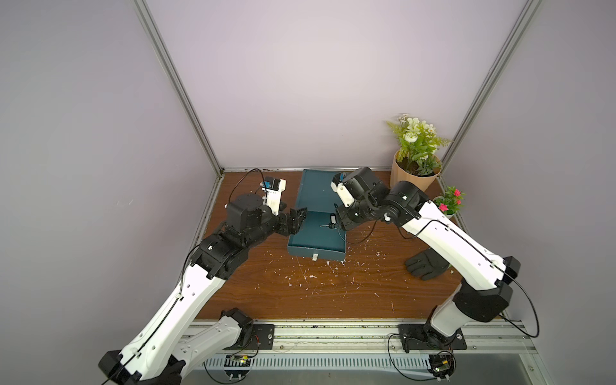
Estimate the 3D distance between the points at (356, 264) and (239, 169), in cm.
80.8
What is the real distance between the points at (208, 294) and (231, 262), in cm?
7.2
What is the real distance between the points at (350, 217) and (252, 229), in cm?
25.2
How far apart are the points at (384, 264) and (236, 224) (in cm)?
66.2
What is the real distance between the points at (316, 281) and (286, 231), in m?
0.387
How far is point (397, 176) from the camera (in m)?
1.025
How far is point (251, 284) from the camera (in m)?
0.872
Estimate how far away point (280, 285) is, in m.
0.865
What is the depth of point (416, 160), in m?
1.018
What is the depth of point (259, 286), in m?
0.858
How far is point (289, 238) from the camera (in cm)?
75.0
